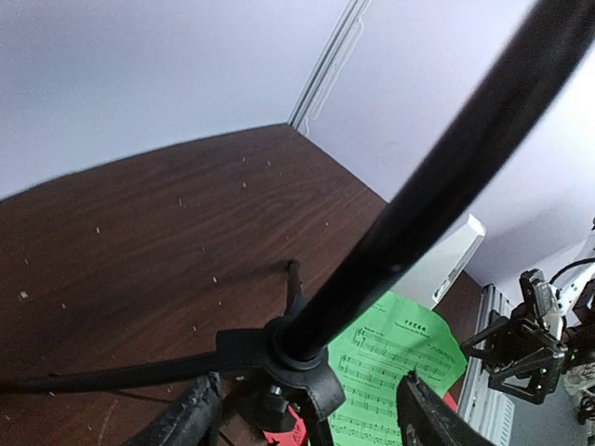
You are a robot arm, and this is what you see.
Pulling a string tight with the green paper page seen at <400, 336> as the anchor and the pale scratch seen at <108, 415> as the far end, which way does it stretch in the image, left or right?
left
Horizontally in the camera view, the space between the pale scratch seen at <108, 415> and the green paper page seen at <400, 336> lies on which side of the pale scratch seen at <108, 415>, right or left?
right
